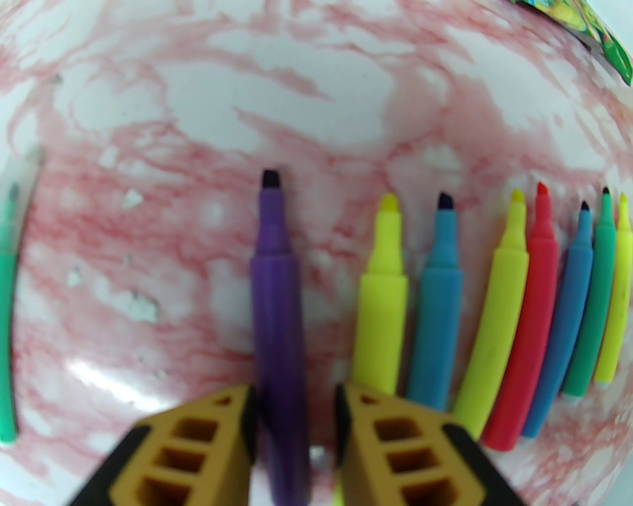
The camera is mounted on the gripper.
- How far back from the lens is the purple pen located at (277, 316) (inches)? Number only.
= 3.6
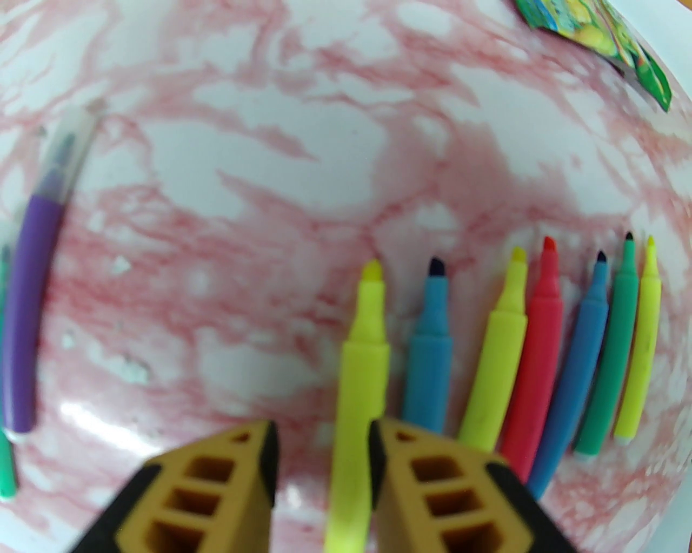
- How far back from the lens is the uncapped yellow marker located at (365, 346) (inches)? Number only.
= 4.2
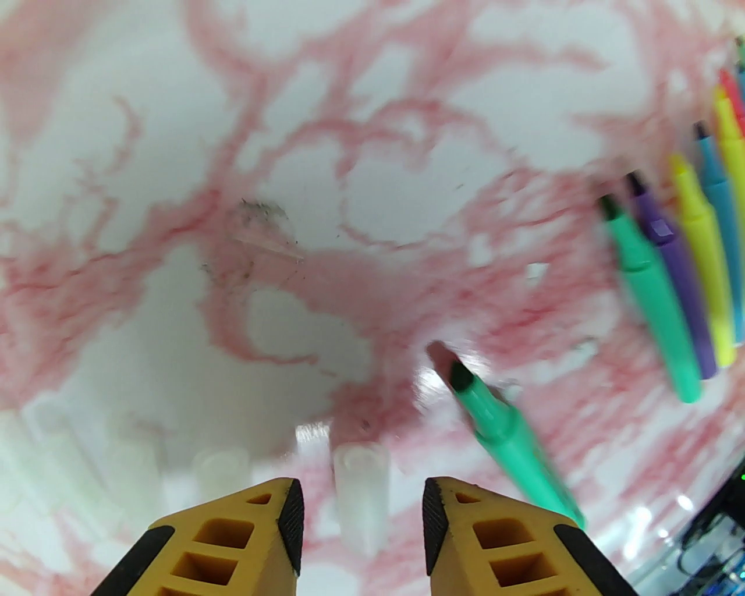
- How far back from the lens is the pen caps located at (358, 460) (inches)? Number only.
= 4.2
